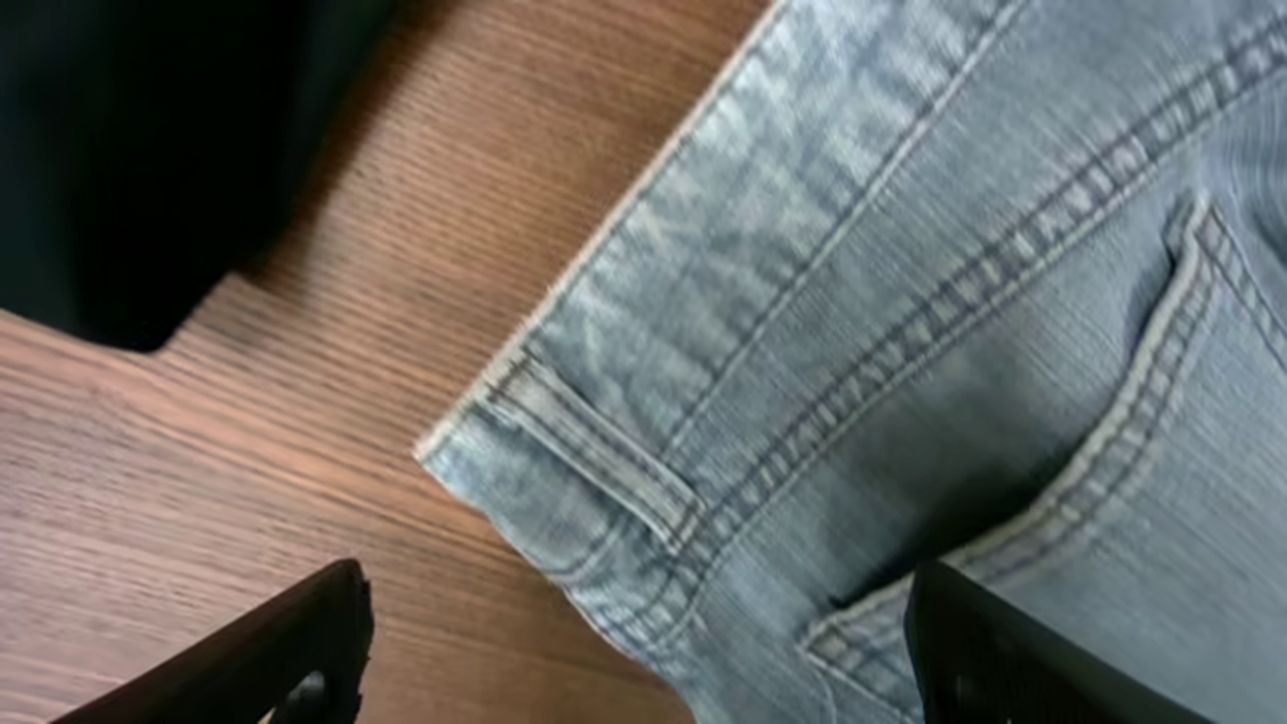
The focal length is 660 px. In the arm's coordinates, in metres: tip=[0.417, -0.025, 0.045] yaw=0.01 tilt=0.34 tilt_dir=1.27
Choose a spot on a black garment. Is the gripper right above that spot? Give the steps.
Black garment: at (171, 97)
Where the gripper would land: (619, 499)
Gap right in the picture ≈ -0.070 m
Gap up in the picture ≈ 0.073 m
Picture right, in the arm's axes = (cos(yaw), sin(yaw)) = (cos(0.01), sin(0.01)) = (1.000, 0.010)
Picture up, in the arm's axes = (-sin(yaw), cos(yaw)) = (-0.010, 1.000)
Move = gap right · picture right + gap up · picture up = -0.070 · (1.000, 0.010) + 0.073 · (-0.010, 1.000) = (-0.071, 0.072) m
Goal = tip + move = (0.417, -0.025) + (-0.071, 0.072) = (0.346, 0.047) m
Distance to move = √((-0.071)² + 0.072²) = 0.101 m
Lined up (within 0.02 m)? 0.101 ≥ 0.02, so no
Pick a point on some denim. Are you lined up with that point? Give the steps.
Denim: at (899, 344)
Where the gripper would land: (619, 499)
Gap right in the picture ≈ 0.057 m
Gap up in the picture ≈ 0.033 m
Picture right, in the arm's axes = (cos(yaw), sin(yaw)) = (cos(0.01), sin(0.01)) = (1.000, 0.010)
Picture up, in the arm's axes = (-sin(yaw), cos(yaw)) = (-0.010, 1.000)
Move = gap right · picture right + gap up · picture up = 0.057 · (1.000, 0.010) + 0.033 · (-0.010, 1.000) = (0.057, 0.034) m
Goal = tip + move = (0.417, -0.025) + (0.057, 0.034) = (0.474, 0.009) m
Distance to move = √(0.057² + 0.034²) = 0.066 m
Lined up (within 0.02 m)? 0.066 ≥ 0.02, so no
